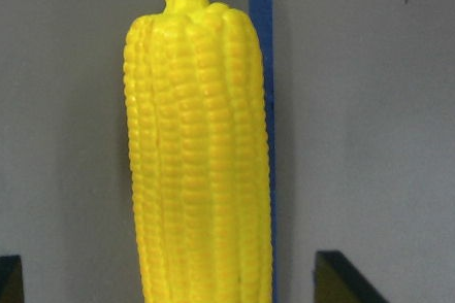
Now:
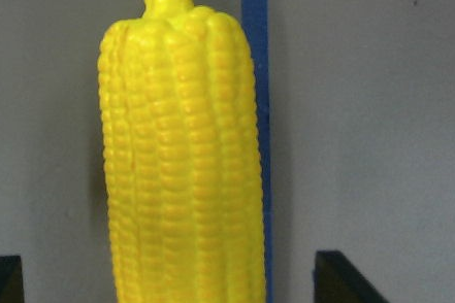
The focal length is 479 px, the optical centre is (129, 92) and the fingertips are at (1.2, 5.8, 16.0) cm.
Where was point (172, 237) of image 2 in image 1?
[192, 205]
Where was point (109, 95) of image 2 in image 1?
[135, 81]
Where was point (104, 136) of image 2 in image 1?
[129, 118]
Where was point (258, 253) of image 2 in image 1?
[266, 220]
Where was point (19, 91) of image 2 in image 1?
[49, 79]
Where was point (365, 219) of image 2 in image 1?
[362, 197]
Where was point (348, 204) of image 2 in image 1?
[346, 183]
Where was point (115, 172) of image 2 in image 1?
[139, 150]
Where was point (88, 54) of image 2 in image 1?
[111, 46]
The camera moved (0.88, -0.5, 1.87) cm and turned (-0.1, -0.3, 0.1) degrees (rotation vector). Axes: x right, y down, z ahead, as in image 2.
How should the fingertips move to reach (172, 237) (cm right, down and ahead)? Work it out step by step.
In image 1: (192, 205)
Lens distortion: small
Without the rotation = (192, 205) rotated by (0.1, 0.3, -0.1) degrees = (195, 204)
Shift in y = 204 - 237 = -33 px
Pixels from centre = 204 - 92 = 112 px
Depth = (focal length × move down - pixels from centre × move ahead) / shift = (479 × (-0.5) - 112 × 1.87) / (-33) = (-239.5 - 209.44) / (-33) = -448.94 / (-33) = 13.6 cm
Right of the camera = (x - centre x) × depth / focal length = (172 - 129) × 13.6 / 479 = 1.2 cm
Down from the camera = (y - centre y) × depth / focal length = (237 - 92) × 13.6 / 479 = 4.1 cm
From the fingertips = (right, down, depth) - fingertips = (1.2, 4.1, 13.6) - (1.2, 5.8, 16.0) = (0.0, -1.7, -2.4) cm
Between the fingers? no
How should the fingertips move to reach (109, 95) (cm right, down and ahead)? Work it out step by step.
In image 1: (135, 81)
Lens distortion: small
Without the rotation = (135, 81) rotated by (0.1, 0.3, -0.1) degrees = (137, 80)
Shift in x = 137 - 109 = 28 px
Pixels from centre = 137 - 129 = 8 px
Depth = (focal length × move right - pixels from centre × move ahead) / shift = (479 × 0.88 - 8 × 1.87) / 28 = (421.52 - 14.96) / 28 = 406.56 / 28 = 14.5 cm
Right of the camera = (x - centre x) × depth / focal length = (109 - 129) × 14.5 / 479 = -0.6 cm
Down from the camera = (y - centre y) × depth / focal length = (95 - 92) × 14.5 / 479 = 0.1 cm
From the fingertips = (right, down, depth) - fingertips = (-0.6, 0.1, 14.5) - (1.2, 5.8, 16.0) = (-1.8, -5.7, -1.5) cm
Between the fingers? no
